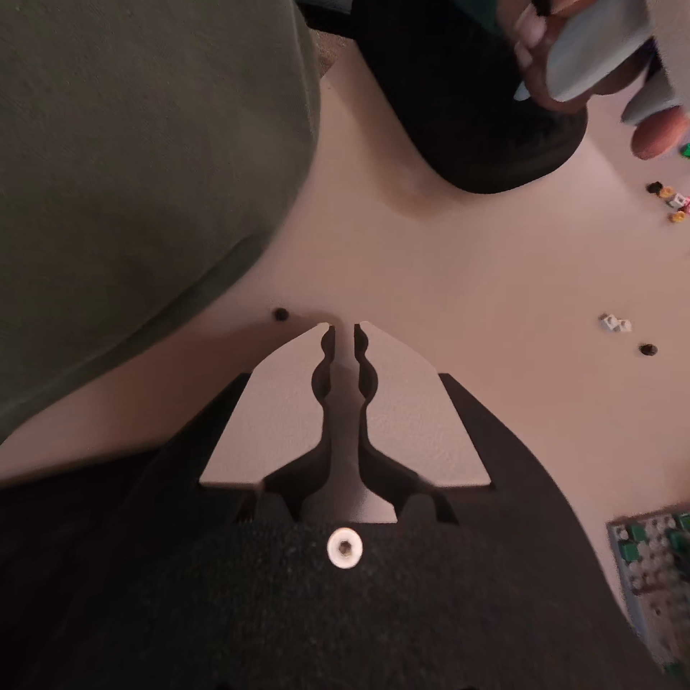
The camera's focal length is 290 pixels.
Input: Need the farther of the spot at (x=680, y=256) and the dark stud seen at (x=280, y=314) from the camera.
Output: spot at (x=680, y=256)
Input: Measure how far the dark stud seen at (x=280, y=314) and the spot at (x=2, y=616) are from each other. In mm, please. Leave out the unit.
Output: 160
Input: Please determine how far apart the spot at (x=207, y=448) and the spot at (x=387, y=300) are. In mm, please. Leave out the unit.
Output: 130
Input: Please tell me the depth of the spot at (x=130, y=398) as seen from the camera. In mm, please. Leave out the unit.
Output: 147
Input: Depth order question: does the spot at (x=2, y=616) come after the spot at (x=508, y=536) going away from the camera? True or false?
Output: true
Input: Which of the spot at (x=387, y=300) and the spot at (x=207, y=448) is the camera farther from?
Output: spot at (x=387, y=300)
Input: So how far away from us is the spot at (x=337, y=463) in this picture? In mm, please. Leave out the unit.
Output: 153
